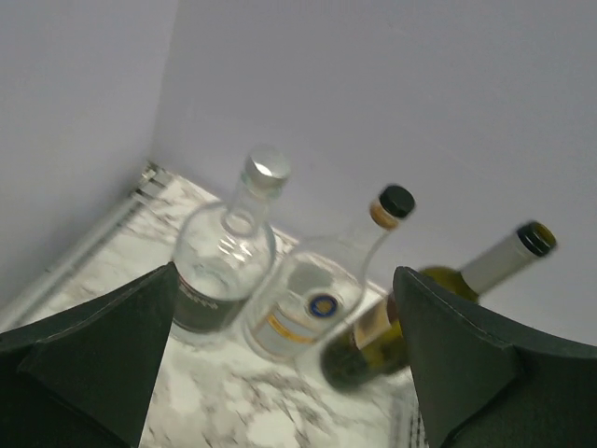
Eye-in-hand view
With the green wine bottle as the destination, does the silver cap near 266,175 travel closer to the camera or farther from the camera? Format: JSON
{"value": "farther"}
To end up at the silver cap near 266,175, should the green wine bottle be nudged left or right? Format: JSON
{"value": "left"}
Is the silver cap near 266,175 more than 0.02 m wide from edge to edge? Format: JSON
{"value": true}
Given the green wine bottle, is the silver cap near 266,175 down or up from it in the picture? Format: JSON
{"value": "up"}
